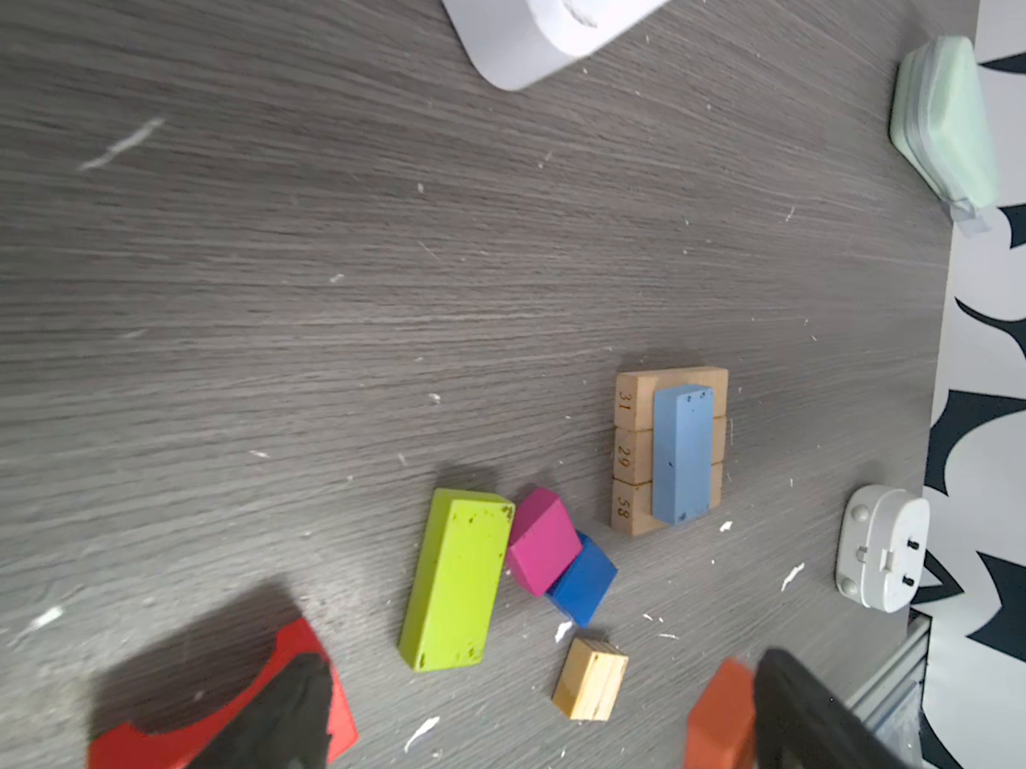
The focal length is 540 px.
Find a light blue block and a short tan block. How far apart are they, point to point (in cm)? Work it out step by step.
Light blue block: pixel (687, 405), depth ≈ 25.3 cm
Short tan block: pixel (594, 661), depth ≈ 25.6 cm
Gap in the image plane ≈ 12.1 cm
Depth gap = 25.6 − 25.3 = 0.3 cm
Total distance = √(gap in the image plane² + depth gap²) = √(12.1² + 0.3²) = 12.1 cm
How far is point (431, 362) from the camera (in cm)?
20.0
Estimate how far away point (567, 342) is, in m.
0.240
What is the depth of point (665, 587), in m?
0.308
